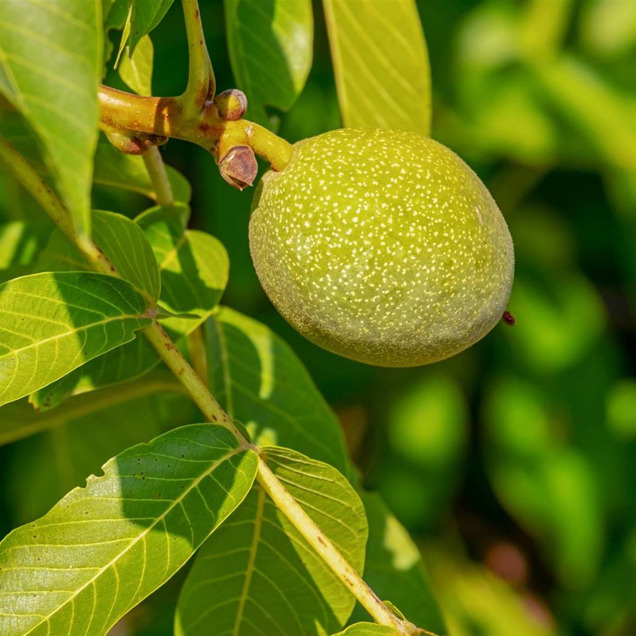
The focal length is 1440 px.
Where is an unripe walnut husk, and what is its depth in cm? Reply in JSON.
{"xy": [381, 247], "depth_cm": 24.6}
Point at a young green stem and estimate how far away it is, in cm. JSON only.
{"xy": [186, 124], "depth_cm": 25.4}
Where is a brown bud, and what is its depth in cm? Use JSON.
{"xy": [133, 141], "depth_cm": 25.8}
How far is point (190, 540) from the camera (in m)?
0.24
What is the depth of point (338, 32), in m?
0.31
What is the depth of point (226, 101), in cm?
25.5
